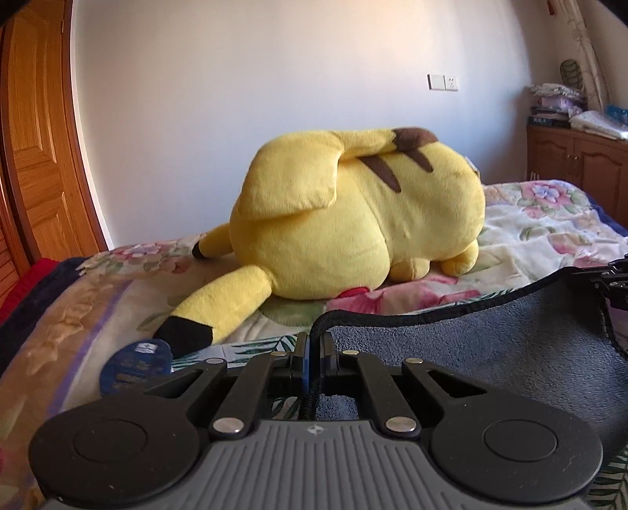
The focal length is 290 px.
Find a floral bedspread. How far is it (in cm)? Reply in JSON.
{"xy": [542, 227], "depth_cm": 48.1}
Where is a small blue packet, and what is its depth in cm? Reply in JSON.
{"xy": [137, 365], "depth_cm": 18.0}
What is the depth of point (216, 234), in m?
0.486
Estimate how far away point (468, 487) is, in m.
0.038
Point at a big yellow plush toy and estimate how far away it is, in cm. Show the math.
Pixel: (353, 223)
Edge pixels: (281, 135), (329, 299)
Size in pixels = √((329 - 281)² + (299 - 135)²) = 171 px
Real size ≈ 21.3 cm
Distance from the camera = focal length · real size / size in pixels = 290 · 21.3 / 171 = 36.1 cm
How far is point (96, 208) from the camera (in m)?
1.199
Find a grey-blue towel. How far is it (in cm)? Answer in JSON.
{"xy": [491, 349], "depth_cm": 17.7}
